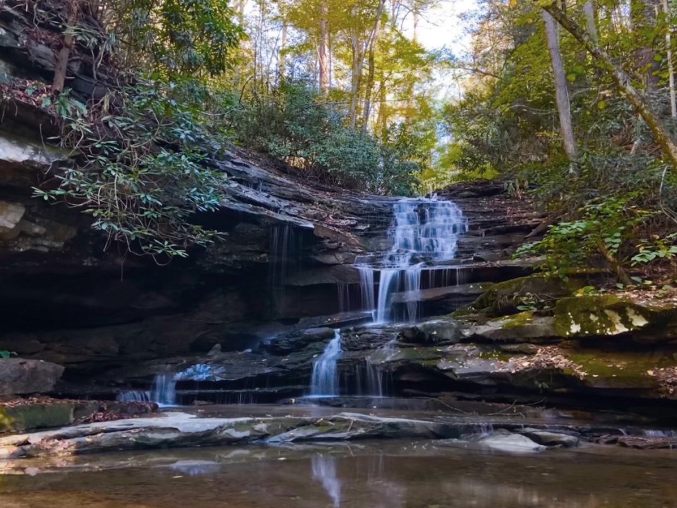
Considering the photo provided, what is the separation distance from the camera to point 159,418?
20.5 ft

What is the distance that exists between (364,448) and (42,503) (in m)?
3.04

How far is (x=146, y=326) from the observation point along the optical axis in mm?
10927

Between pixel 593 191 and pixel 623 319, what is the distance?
3.32 m

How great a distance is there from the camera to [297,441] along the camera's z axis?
5652 mm

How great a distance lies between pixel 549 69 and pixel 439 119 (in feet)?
25.8

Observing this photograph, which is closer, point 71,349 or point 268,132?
point 71,349

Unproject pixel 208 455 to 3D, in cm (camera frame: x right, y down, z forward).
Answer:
(-128, 199, 496)

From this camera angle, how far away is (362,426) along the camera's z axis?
19.3 ft

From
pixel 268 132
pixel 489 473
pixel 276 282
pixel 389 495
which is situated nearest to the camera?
pixel 389 495

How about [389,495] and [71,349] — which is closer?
[389,495]

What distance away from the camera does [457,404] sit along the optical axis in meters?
7.22

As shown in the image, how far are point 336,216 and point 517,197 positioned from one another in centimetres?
540

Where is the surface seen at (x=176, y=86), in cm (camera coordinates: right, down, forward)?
(-285, -294, 876)

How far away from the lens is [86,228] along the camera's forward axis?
844cm

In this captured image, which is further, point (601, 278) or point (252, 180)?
point (252, 180)

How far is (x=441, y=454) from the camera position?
16.3ft

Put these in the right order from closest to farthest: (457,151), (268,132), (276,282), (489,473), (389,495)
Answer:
(389,495), (489,473), (276,282), (268,132), (457,151)

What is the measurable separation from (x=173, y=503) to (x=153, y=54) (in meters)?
8.34

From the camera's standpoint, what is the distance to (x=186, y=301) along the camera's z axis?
37.0 ft

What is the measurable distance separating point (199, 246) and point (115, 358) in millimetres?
2851

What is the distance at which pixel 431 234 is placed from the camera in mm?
13267

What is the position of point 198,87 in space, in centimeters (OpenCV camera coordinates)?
(-256, -304, 912)
